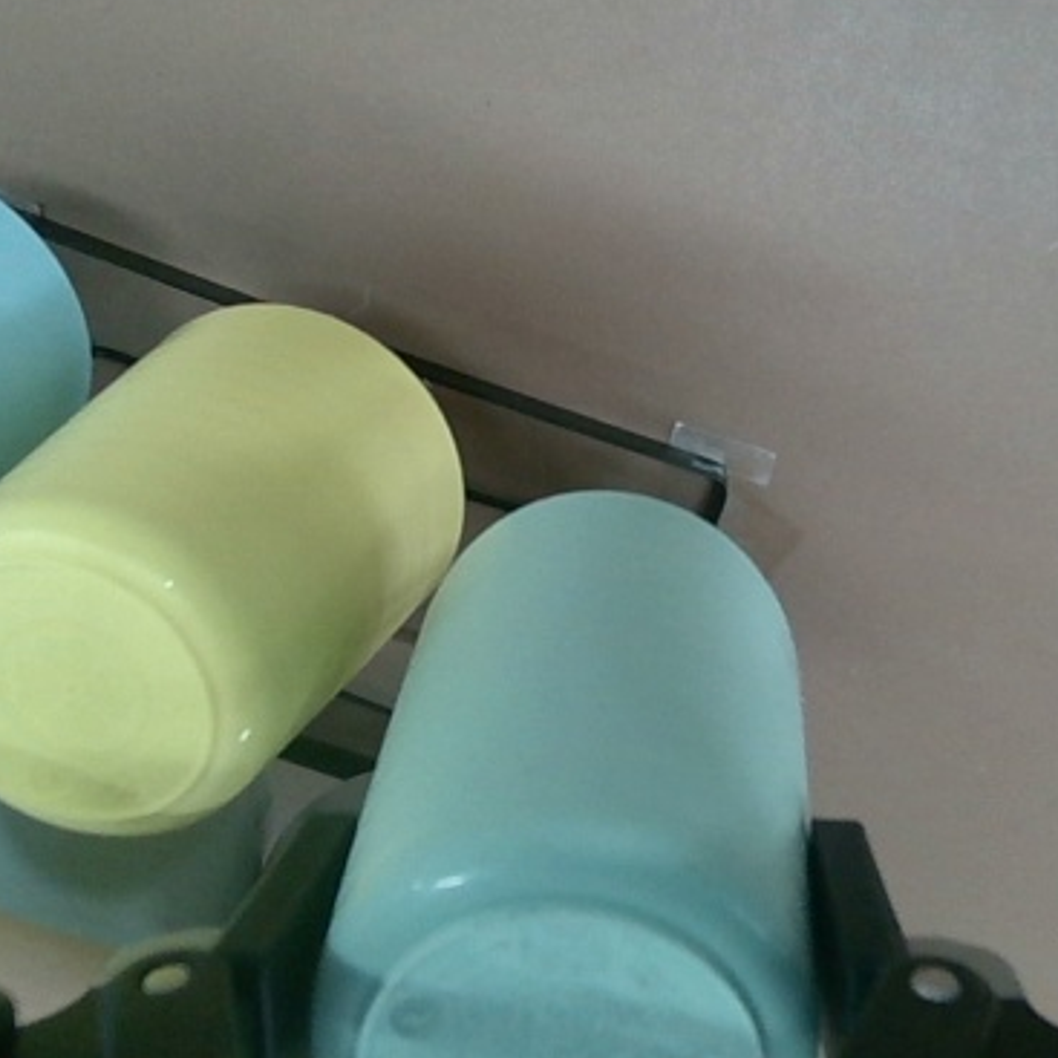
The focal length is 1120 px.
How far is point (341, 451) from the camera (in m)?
0.188
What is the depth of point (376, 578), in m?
0.189
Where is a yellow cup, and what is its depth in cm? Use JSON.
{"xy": [168, 589], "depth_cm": 15.3}
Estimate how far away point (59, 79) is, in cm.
29.1
